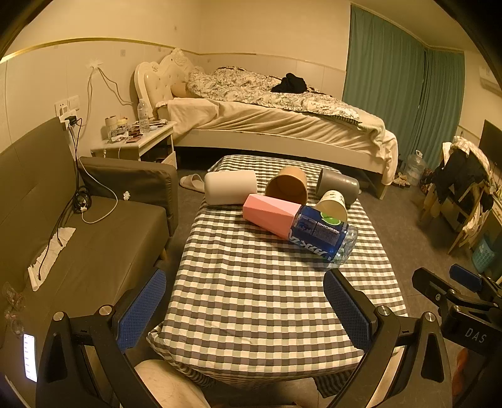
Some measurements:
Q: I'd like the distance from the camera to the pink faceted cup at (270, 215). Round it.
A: 32 cm
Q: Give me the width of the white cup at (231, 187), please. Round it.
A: 7 cm
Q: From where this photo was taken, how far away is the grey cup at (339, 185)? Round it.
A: 40 cm
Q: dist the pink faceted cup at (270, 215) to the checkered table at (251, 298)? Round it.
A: 14 cm
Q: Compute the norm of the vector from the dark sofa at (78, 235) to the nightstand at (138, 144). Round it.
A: 52 cm
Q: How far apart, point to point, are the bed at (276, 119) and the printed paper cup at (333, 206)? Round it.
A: 107 cm
